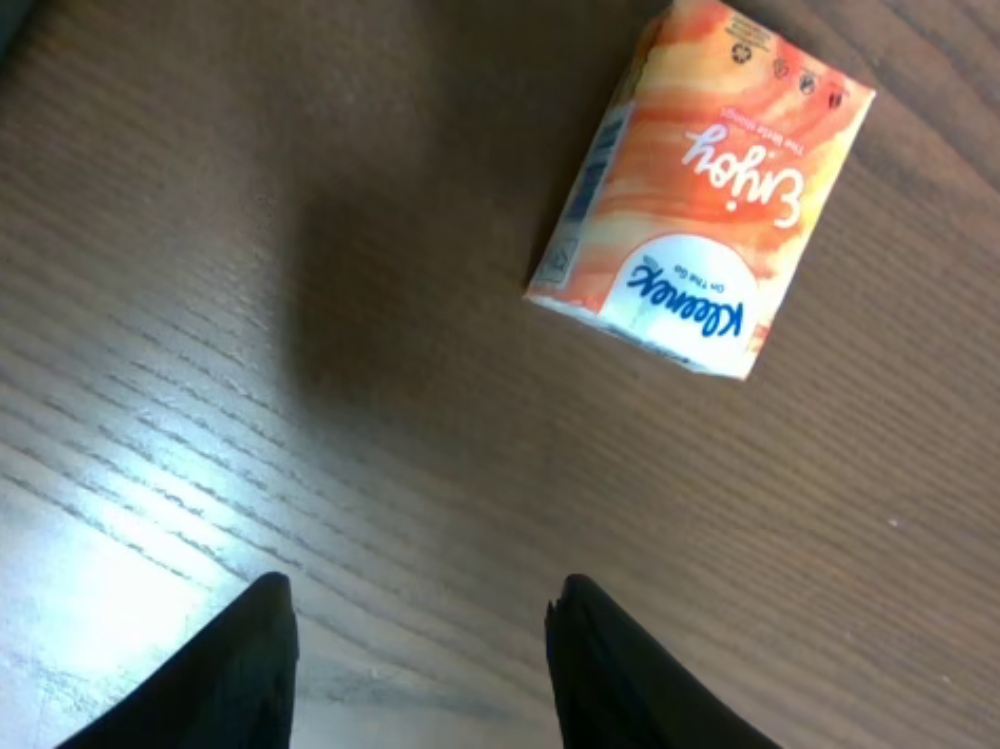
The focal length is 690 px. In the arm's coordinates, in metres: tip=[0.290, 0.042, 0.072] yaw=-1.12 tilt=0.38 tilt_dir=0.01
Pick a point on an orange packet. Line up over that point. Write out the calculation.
Orange packet: pixel (733, 119)
Going straight down, the gripper lands at: (355, 463)
Error right in the image ≈ 0.082 m
Error up in the image ≈ 0.084 m
Image right, in the arm's axes = (cos(yaw), sin(yaw)) = (cos(-1.12), sin(-1.12)) = (0.436, -0.900)
Image up, in the arm's axes = (-sin(yaw), cos(yaw)) = (0.900, 0.436)
Move = error right × image right + error up × image up = 0.082 × (0.436, -0.900) + 0.084 × (0.900, 0.436) = (0.111, -0.037) m
Goal = tip + move = (0.290, 0.042) + (0.111, -0.037) = (0.401, 0.005) m
Length of the move = √(0.111² + (-0.037)²) = 0.117 m
Already lined up (within 0.02 m)? 0.117 ≥ 0.02, so no
